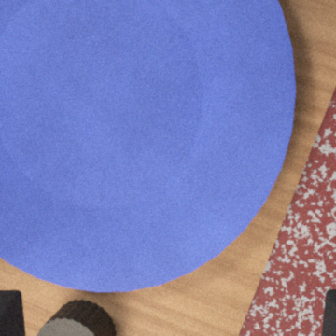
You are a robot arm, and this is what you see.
1. At what distance from the camera does the plate at (x=102, y=128) appear? Reply in plain English.
Maybe 26.0 centimeters.
2. More than 48 centimeters between the camera and the spot at pixel (x=306, y=313)? True or false?
false
3. The spot at pixel (x=216, y=219) is how far from the camera? Reply in plain English.
The depth is 24.2 centimeters.
4. What's the distance between the spot at pixel (x=66, y=18) and the plate at (x=102, y=128)? Reply in plain English.
Best guess: 6.9 centimeters.
5. How far is the spot at pixel (x=131, y=99) from me, looking through this camera? Reply in plain English.
Around 25.2 centimeters.
6. Which lies at a shorter distance from the camera: the spot at pixel (x=285, y=11) or the spot at pixel (x=76, y=277)? Reply in plain English.
I'd say the spot at pixel (x=285, y=11).
